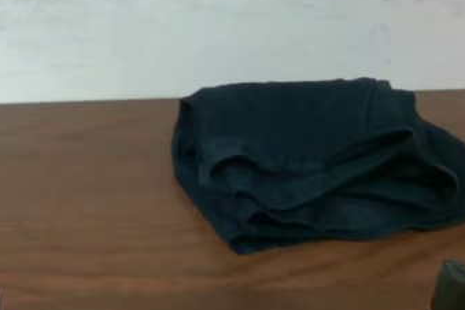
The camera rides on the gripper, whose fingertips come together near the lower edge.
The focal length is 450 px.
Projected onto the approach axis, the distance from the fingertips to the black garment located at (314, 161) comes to 0.291 metres.
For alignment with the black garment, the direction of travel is right.
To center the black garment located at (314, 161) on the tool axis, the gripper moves 0.093 metres to the right and 0.119 metres down.
